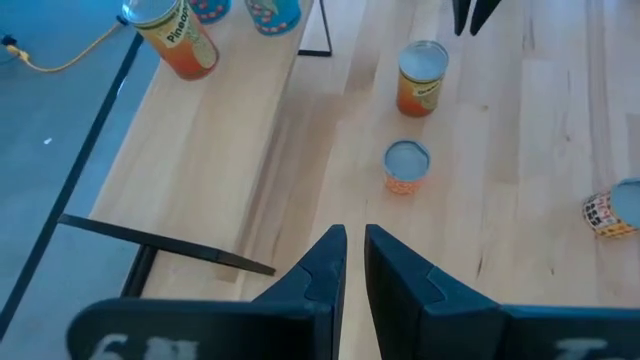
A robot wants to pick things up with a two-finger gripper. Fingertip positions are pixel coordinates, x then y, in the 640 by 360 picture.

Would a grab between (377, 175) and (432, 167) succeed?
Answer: Yes

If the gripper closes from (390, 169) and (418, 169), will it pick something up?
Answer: No

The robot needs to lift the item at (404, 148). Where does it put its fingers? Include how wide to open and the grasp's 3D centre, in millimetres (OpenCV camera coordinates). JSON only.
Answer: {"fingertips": [[375, 164], [434, 175]], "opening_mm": 86, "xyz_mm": [120, -19, 479]}

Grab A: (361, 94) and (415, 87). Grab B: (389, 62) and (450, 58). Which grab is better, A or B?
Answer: B

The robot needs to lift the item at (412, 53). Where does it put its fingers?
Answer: [[390, 70], [451, 77]]

